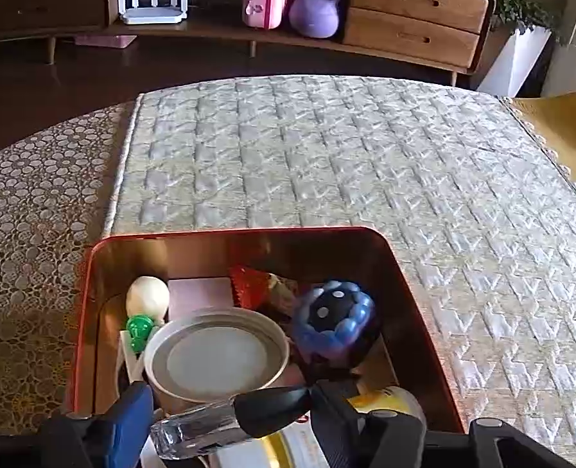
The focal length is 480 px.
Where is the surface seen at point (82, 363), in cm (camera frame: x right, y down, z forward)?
(-10.1, 6.3, 21.6)

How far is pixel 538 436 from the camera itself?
0.895 ft

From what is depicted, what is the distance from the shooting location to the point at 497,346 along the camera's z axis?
1.071 ft

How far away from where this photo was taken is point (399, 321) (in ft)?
0.92

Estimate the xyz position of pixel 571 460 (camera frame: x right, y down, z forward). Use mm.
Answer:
(199, 146, 259)

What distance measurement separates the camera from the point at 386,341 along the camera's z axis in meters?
0.30

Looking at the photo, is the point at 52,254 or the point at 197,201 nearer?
the point at 52,254

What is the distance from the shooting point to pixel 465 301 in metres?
0.35

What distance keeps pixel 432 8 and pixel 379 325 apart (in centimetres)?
155.6

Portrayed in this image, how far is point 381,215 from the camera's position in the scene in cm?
41.5

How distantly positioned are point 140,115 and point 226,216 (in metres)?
0.18

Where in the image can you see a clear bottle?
(195, 432)

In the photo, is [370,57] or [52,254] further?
[370,57]

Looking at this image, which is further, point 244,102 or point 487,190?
point 244,102

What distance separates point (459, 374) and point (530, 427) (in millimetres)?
65

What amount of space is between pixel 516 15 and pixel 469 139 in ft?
4.29

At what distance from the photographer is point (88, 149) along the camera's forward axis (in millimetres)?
444

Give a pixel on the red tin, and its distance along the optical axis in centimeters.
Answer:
(397, 314), 28.1 centimeters

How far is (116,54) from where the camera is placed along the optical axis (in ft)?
5.70
